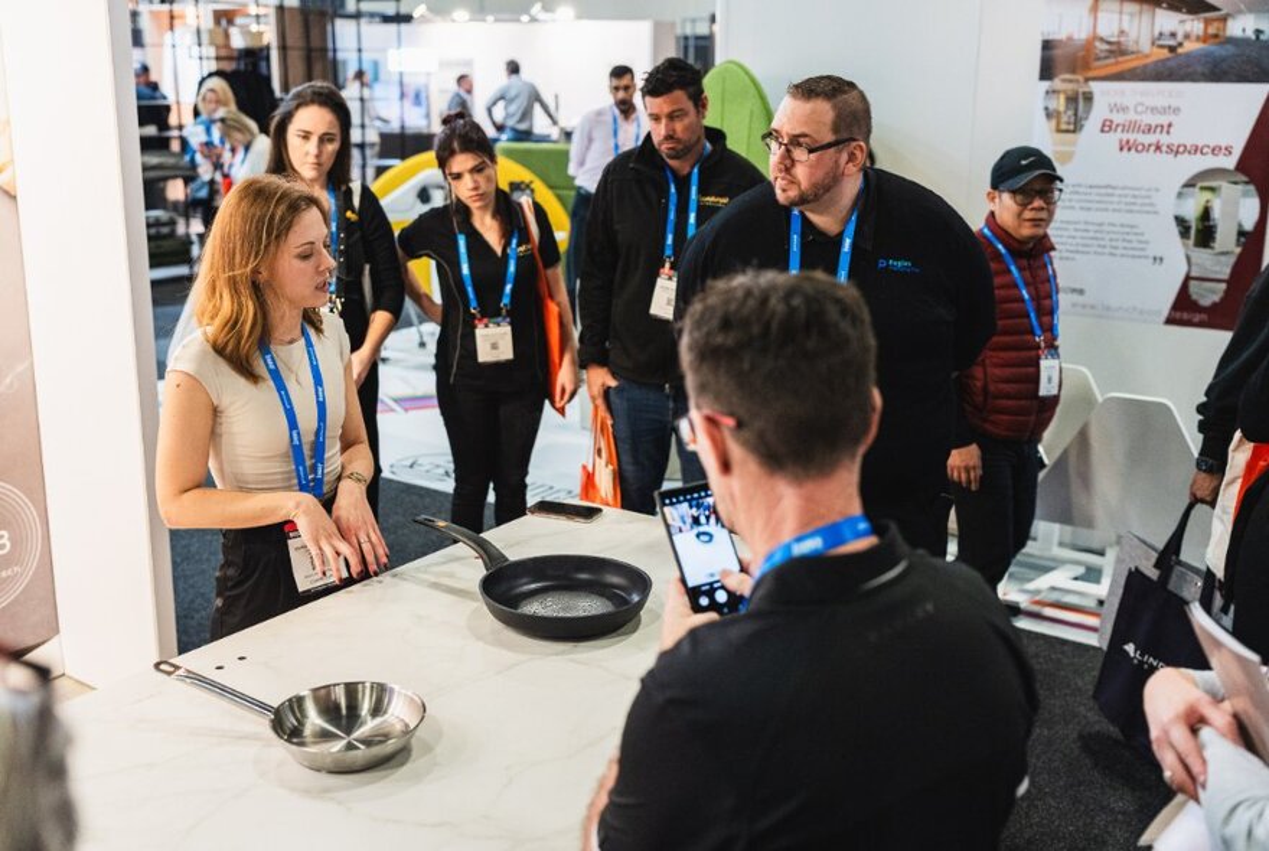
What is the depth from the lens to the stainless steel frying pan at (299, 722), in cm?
162.6
